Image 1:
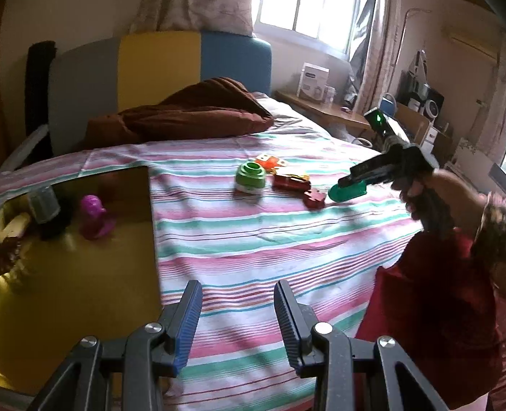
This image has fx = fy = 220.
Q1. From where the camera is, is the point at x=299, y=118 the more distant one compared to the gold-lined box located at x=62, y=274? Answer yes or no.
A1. yes

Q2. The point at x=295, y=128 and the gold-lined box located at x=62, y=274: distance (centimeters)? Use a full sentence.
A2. The Euclidean distance from the point at x=295, y=128 to the gold-lined box located at x=62, y=274 measures 72.9cm.

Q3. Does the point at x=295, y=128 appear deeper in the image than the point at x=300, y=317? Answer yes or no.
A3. yes

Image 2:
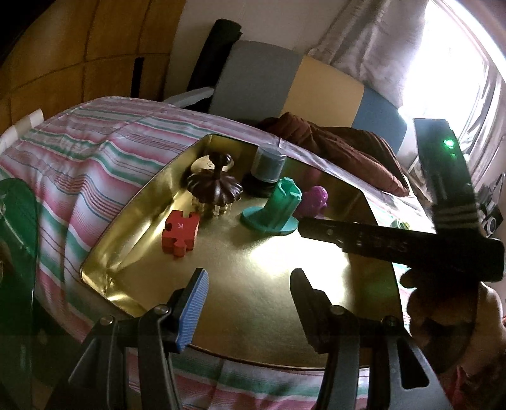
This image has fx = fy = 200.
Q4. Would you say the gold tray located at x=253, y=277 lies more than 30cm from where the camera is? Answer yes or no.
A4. no

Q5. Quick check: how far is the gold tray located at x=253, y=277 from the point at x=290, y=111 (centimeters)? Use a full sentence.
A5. A string stretched from the gold tray located at x=253, y=277 to the point at x=290, y=111 would measure 95.0cm.

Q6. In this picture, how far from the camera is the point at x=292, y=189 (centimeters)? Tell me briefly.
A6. The point at x=292, y=189 is at a depth of 21.8cm.

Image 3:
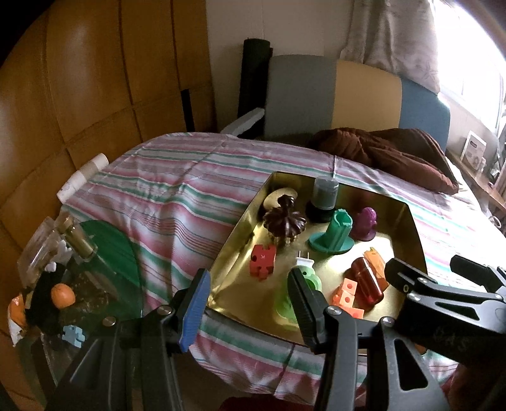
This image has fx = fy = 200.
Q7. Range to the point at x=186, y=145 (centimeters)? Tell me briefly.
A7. The camera is separated from the point at x=186, y=145 by 61.4cm.

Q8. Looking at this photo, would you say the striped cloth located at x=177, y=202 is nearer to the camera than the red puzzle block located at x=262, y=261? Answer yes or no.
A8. no

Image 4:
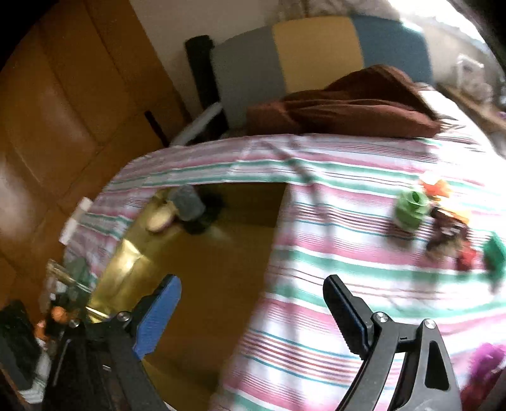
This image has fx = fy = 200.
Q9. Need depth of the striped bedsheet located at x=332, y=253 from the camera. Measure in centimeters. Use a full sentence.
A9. Along the camera's viewing axis, the striped bedsheet located at x=332, y=253 is 21.6cm out.

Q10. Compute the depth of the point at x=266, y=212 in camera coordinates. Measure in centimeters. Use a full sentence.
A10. From the viewpoint of this photo, the point at x=266, y=212 is 28.6cm away.

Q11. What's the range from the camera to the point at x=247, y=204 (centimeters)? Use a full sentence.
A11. Relative to the camera, the point at x=247, y=204 sits at a depth of 29.7cm.

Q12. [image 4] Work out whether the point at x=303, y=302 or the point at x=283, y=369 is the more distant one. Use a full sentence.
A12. Seen from the camera, of the point at x=303, y=302 and the point at x=283, y=369 the further one is the point at x=303, y=302.

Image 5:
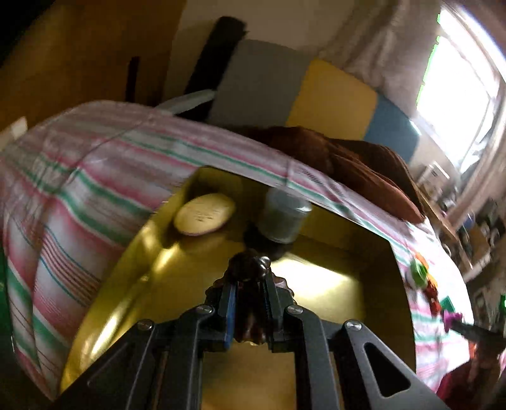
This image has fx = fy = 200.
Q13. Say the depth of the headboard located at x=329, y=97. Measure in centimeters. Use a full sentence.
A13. From where the picture was taken, the headboard located at x=329, y=97 is about 73.6cm away.

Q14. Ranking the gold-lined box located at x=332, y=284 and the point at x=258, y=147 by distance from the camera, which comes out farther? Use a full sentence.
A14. In terms of distance to the camera, between the gold-lined box located at x=332, y=284 and the point at x=258, y=147 the larger belongs to the point at x=258, y=147.

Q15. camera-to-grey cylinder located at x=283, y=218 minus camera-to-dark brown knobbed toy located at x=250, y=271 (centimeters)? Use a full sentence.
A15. The depth offset of the grey cylinder located at x=283, y=218 relative to the dark brown knobbed toy located at x=250, y=271 is 8.1cm.

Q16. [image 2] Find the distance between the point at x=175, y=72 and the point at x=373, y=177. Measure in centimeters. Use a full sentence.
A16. The real-world distance between the point at x=175, y=72 and the point at x=373, y=177 is approximately 139.1cm.

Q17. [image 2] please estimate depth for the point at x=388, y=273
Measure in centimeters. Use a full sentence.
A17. In camera coordinates, the point at x=388, y=273 has a depth of 18.1cm.

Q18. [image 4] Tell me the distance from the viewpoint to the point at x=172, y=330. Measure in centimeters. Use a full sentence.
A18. Along the camera's viewing axis, the point at x=172, y=330 is 21.4cm out.

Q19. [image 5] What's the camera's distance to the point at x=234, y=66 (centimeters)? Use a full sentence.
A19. By my estimate, the point at x=234, y=66 is 72.4cm from the camera.

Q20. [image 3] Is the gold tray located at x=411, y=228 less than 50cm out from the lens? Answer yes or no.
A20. yes

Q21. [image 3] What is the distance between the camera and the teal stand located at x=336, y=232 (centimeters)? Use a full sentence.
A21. The teal stand located at x=336, y=232 appears at a camera distance of 25.0cm.

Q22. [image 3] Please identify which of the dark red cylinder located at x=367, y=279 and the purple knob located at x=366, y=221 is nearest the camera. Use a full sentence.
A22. For the dark red cylinder located at x=367, y=279 versus the purple knob located at x=366, y=221, closer to the camera is the dark red cylinder.

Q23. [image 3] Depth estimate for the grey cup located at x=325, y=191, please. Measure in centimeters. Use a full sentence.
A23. The camera sees the grey cup located at x=325, y=191 at a depth of 29.9cm.

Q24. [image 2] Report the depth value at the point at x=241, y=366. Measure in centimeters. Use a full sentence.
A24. The camera's distance to the point at x=241, y=366 comes out to 12.8cm.

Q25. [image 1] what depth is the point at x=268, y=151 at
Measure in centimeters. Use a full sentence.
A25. Seen from the camera, the point at x=268, y=151 lies at a depth of 52.7cm.

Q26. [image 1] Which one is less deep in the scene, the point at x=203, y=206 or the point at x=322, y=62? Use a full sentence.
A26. Of the point at x=203, y=206 and the point at x=322, y=62, the shallower in depth is the point at x=203, y=206.

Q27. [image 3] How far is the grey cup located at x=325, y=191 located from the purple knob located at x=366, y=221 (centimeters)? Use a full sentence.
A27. Measured point to point, the grey cup located at x=325, y=191 and the purple knob located at x=366, y=221 are 8.5cm apart.

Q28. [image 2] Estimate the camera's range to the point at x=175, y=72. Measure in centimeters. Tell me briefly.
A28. The point at x=175, y=72 is at a depth of 101.9cm.

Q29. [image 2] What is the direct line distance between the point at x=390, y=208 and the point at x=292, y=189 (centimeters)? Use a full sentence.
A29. The straight-line distance between the point at x=390, y=208 and the point at x=292, y=189 is 43.8cm.

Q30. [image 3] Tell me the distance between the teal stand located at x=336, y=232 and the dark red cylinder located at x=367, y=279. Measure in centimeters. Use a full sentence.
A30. A string stretched from the teal stand located at x=336, y=232 to the dark red cylinder located at x=367, y=279 would measure 8.0cm.

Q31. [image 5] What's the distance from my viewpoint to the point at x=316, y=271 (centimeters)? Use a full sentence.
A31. The point at x=316, y=271 has a depth from the camera of 22.0cm.

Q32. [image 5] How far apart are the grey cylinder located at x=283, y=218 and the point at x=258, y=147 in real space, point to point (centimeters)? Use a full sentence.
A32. The distance of the grey cylinder located at x=283, y=218 from the point at x=258, y=147 is about 27.6cm.

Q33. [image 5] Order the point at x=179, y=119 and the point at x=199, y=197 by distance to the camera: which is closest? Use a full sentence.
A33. Between the point at x=199, y=197 and the point at x=179, y=119, the nearer to the camera turns out to be the point at x=199, y=197.

